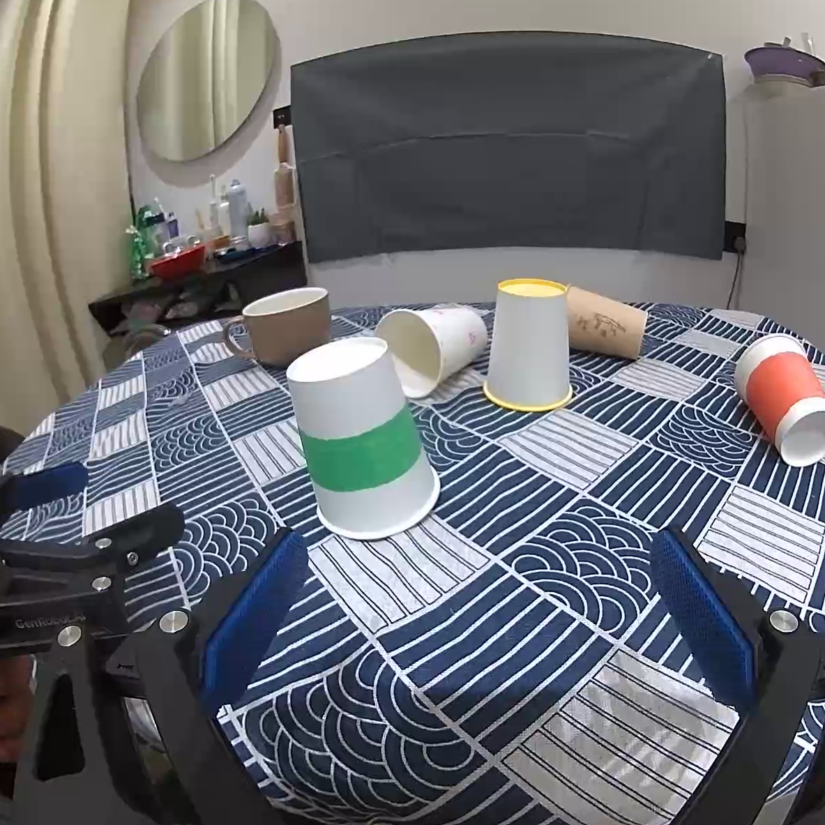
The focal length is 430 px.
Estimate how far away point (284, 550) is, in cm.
9.7
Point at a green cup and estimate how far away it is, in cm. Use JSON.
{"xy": [362, 445], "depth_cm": 20.2}
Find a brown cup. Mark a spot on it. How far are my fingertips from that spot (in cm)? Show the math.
Where the fingertips would meet: at (474, 529), depth ≈ 12.9 cm
Brown cup: at (607, 328), depth ≈ 39.9 cm
Ahead = object depth − fingertip depth = 39.9 − 12.9 = 27.0 cm
Right of the fingertips ≈ 13.1 cm
Down from the fingertips ≈ -11.7 cm
Straight-line distance = √(ahead² + right² + down²) = √(27.0² + 13.1² + (-11.7)²) = 32.2 cm
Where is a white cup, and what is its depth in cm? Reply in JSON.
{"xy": [429, 348], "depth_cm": 35.5}
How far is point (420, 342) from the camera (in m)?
0.36
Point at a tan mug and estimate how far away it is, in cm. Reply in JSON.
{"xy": [286, 323], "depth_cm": 40.5}
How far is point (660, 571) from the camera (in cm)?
10.4
